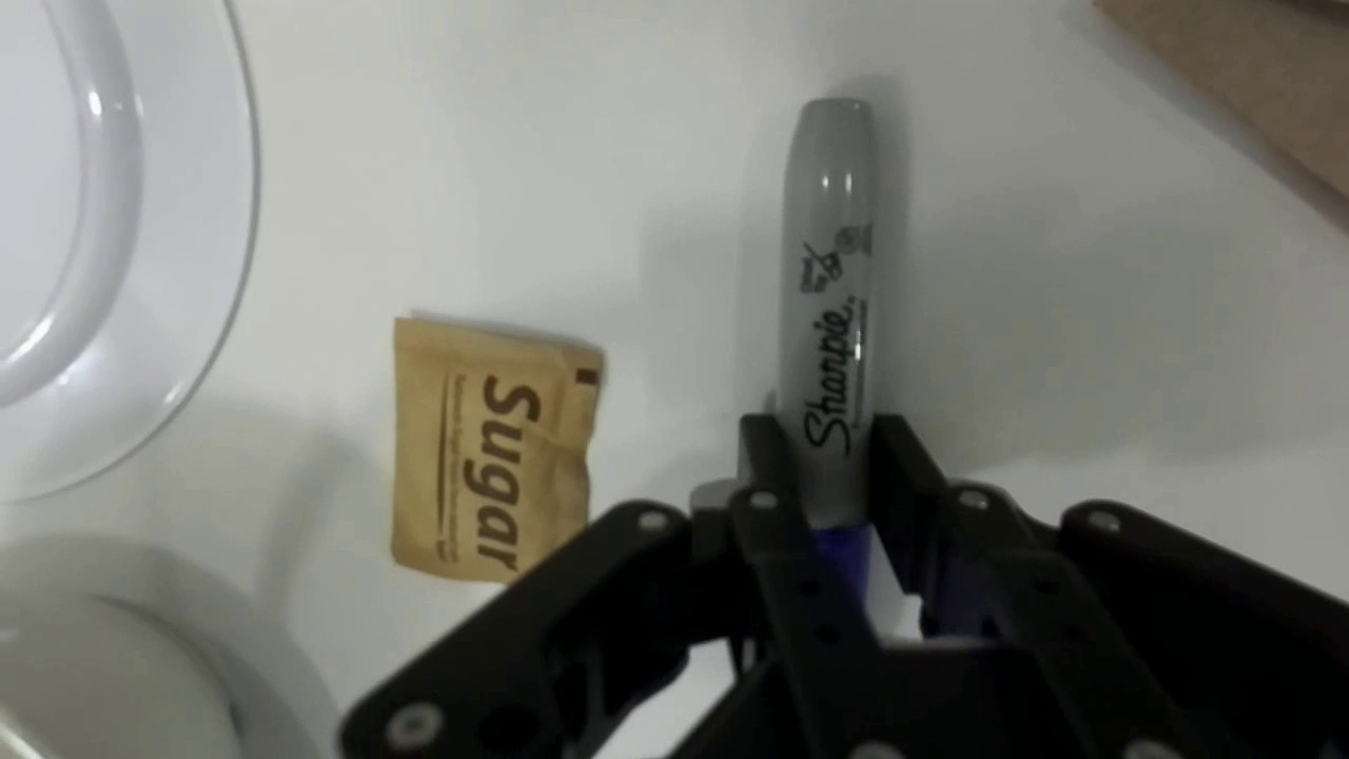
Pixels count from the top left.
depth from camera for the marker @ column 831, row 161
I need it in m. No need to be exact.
0.14 m
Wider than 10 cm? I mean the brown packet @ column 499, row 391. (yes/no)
no
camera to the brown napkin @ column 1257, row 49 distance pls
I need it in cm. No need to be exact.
14 cm
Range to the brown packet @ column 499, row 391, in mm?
169 mm
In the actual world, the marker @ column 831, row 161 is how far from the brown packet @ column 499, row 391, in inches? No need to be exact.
3 in
